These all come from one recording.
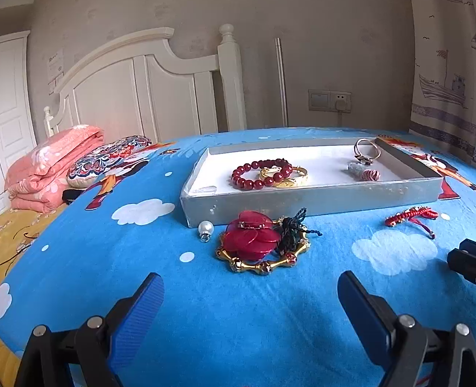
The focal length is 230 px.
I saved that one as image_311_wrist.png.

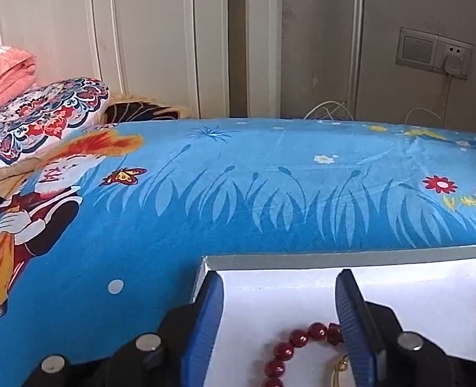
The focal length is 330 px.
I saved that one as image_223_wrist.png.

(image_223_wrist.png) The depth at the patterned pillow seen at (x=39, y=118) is 547 millimetres.
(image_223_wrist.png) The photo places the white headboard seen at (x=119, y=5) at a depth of 733 millimetres.
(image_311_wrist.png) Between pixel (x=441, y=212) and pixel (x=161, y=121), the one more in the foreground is pixel (x=441, y=212).
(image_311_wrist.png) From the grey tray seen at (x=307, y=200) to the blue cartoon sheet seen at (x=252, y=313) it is 114 millimetres.
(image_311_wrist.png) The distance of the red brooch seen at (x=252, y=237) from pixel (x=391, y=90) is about 947 millimetres.
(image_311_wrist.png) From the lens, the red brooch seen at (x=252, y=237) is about 158 millimetres away.
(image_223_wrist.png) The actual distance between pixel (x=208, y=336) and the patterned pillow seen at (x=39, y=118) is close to 617 millimetres.
